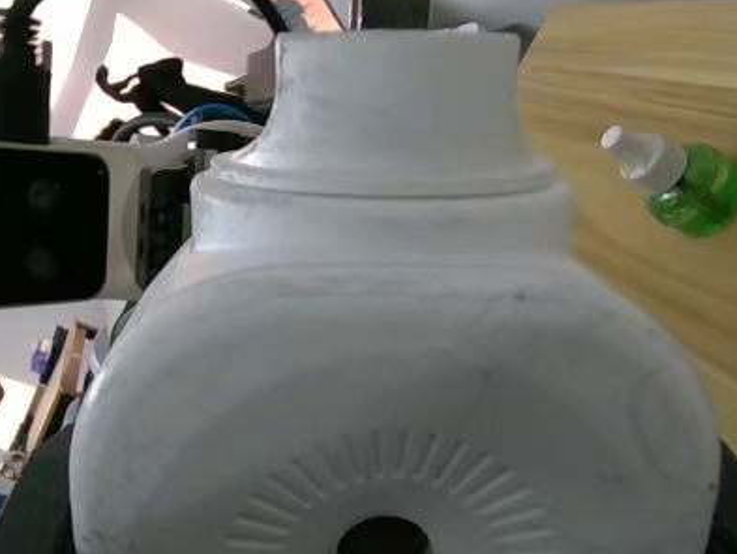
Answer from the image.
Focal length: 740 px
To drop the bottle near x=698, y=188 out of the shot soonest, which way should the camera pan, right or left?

Left

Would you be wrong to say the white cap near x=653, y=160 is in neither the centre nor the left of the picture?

No

